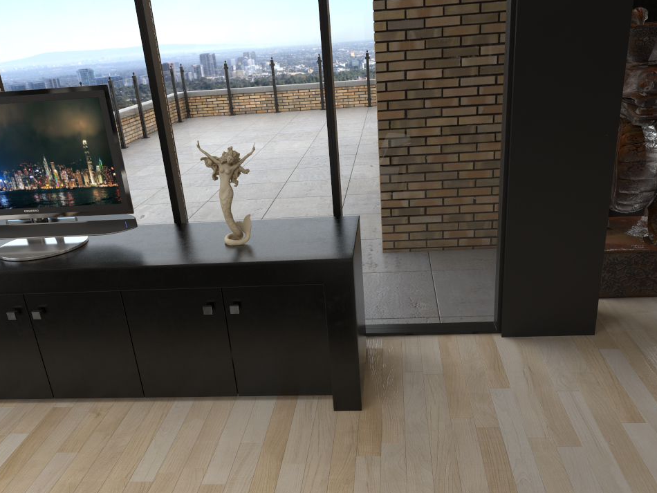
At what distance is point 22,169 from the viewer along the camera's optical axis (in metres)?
2.81

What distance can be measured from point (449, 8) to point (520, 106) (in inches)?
21.7

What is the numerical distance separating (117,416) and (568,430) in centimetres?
202

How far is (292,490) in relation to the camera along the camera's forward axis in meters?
2.25

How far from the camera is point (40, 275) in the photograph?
2642 mm

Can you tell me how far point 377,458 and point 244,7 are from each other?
2132 millimetres

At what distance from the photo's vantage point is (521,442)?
243 cm

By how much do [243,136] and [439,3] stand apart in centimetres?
112

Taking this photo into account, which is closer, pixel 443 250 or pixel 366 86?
pixel 366 86

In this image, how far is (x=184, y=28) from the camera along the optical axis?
9.92 feet

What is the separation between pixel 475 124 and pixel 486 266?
0.75 m

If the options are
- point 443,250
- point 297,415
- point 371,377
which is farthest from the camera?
point 443,250

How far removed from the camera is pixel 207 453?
251 cm

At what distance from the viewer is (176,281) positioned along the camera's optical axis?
259 cm

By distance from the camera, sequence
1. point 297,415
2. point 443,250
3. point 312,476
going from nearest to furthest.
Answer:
point 312,476 < point 297,415 < point 443,250

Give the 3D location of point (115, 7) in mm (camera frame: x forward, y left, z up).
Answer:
(3023, 1014, 1129)

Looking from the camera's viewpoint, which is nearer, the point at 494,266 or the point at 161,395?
the point at 161,395

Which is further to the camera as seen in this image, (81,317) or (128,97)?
(128,97)

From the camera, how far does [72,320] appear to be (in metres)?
2.80

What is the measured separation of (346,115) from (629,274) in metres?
1.94

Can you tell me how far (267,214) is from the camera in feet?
10.8

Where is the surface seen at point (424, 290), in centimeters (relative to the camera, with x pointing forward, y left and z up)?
(335, -53, -24)

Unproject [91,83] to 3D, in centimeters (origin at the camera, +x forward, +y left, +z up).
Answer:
(315, 119, 81)
